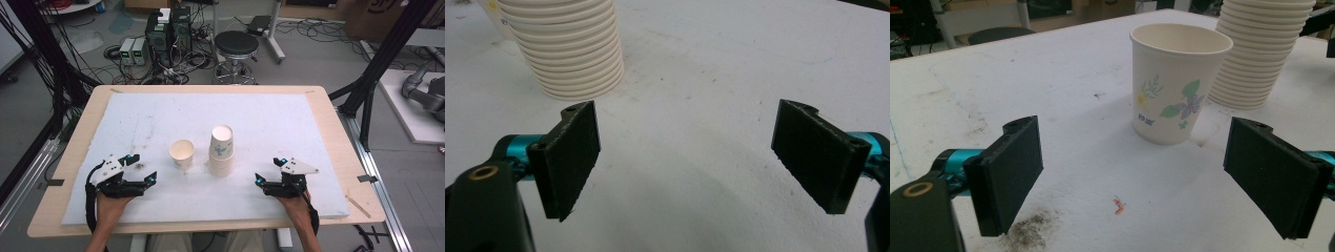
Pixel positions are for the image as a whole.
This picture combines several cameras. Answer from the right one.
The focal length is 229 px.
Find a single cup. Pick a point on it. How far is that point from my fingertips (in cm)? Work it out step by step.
Where the fingertips would meet: pixel (1132, 141), depth ~ 11.4 cm
Single cup: pixel (1178, 81), depth ~ 15.0 cm
Ahead = object depth - fingertip depth = 15.0 - 11.4 = 3.6 cm
Right of the fingertips ~ 3.3 cm
Down from the fingertips ~ -3.7 cm
Distance = sqrt(ahead**2 + right**2 + down**2) = sqrt(3.6**2 + 3.3**2 + (-3.7)**2) = 6.1 cm
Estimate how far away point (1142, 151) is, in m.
0.18
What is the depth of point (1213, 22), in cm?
56.3
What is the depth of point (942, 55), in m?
0.33
